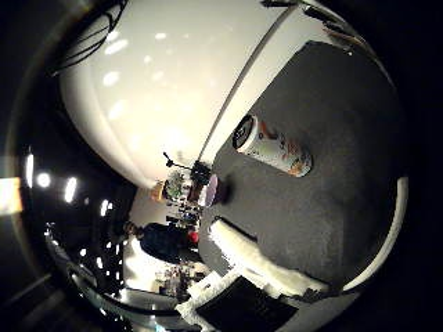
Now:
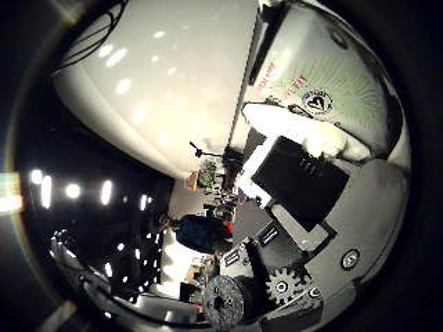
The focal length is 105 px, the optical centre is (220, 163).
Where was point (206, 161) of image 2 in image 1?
[175, 172]
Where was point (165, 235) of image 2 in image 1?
[125, 247]
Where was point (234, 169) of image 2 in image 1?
[201, 182]
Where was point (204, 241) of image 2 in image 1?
[169, 250]
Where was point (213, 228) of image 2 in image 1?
[178, 238]
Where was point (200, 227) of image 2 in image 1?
[165, 236]
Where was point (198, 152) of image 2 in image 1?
[169, 163]
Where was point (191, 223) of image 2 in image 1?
[156, 231]
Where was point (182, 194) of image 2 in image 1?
[144, 203]
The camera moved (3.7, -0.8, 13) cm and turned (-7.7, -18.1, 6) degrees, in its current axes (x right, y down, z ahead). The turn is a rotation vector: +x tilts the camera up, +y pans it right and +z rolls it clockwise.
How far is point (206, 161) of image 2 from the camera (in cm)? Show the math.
In image 1: (175, 172)
Lens distortion: small
Corrected for the turn = (175, 172) rotated by (7.7, 18.1, -6) degrees = (211, 160)
Parallax in x = 211 − 206 = 5 px, too small to triangulate
Depth ≈ 161.7 cm
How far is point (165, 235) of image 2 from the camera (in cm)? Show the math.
In image 1: (125, 247)
Lens distortion: too large to triangulate
Depth ≈ 546.8 cm
